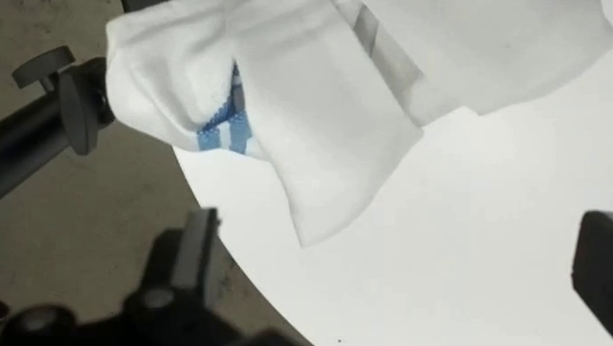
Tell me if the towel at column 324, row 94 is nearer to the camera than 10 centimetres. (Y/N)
N
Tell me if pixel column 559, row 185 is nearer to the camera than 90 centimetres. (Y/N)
Y
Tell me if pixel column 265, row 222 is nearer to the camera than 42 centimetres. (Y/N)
N
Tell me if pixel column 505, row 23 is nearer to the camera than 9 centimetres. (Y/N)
N
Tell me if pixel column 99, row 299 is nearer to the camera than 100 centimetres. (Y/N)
N
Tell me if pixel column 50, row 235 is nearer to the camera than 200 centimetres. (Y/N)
Y
